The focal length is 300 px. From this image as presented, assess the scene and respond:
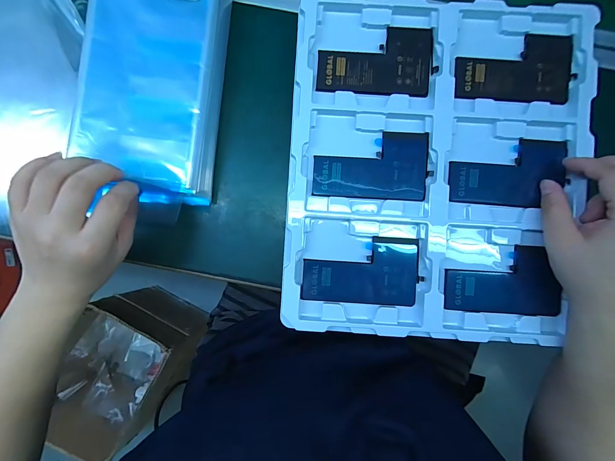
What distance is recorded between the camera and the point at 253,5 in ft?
1.064

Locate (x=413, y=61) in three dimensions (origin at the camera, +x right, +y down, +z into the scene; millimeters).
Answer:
(103, -164, 287)

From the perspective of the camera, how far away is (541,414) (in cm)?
29.3

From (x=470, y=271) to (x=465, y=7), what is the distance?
25.3 cm

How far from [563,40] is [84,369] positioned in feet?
3.876

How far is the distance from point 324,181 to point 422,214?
0.322 ft

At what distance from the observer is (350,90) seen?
0.942 feet

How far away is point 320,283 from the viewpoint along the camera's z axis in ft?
0.934

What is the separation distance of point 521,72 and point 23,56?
0.518 m

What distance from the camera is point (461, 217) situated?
0.281 meters

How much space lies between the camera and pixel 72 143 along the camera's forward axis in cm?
27.7

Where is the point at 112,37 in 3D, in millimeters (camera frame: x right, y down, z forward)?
(-187, -185, 284)

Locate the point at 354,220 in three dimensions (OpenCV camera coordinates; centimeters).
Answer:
(4.6, -0.9, 28.5)

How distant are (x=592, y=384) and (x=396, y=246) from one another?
0.192 meters

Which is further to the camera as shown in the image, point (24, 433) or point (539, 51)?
point (539, 51)

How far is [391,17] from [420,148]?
0.130 meters

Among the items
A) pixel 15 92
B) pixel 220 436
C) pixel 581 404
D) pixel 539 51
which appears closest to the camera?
pixel 220 436

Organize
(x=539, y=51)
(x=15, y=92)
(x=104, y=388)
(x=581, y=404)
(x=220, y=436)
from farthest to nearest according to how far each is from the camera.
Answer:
1. (x=104, y=388)
2. (x=15, y=92)
3. (x=539, y=51)
4. (x=581, y=404)
5. (x=220, y=436)

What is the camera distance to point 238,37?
0.323 m

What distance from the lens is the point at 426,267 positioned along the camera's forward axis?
0.924ft

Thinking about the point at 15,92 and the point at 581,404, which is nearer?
the point at 581,404

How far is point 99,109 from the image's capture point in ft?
0.918

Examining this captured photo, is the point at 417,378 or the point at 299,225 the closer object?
the point at 299,225
